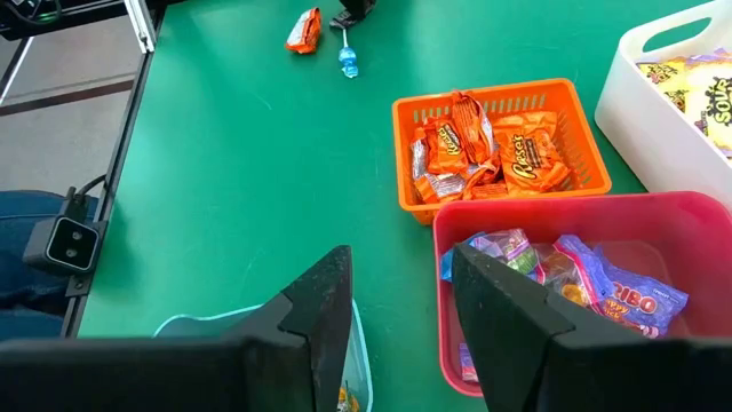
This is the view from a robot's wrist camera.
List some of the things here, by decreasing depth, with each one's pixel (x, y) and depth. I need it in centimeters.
- orange candy package: [303, 38]; 45.7 cm
- orange candy package: [446, 153]; 31.9 cm
- orange candy package: [470, 120]; 31.6 cm
- orange candy package: [432, 189]; 31.2 cm
- orange candy package: [494, 190]; 31.1 cm
- yellow candy bag: [669, 76]; 31.0 cm
- orange candy package: [478, 175]; 30.8 cm
- orange candy package: [531, 163]; 30.5 cm
- orange plastic basket: [573, 139]; 30.1 cm
- light blue plastic bin: [356, 372]; 28.2 cm
- white plastic bin: [666, 151]; 27.9 cm
- red plastic bin: [683, 240]; 26.5 cm
- blue candy bag: [643, 303]; 26.5 cm
- blue candy bag: [573, 270]; 26.0 cm

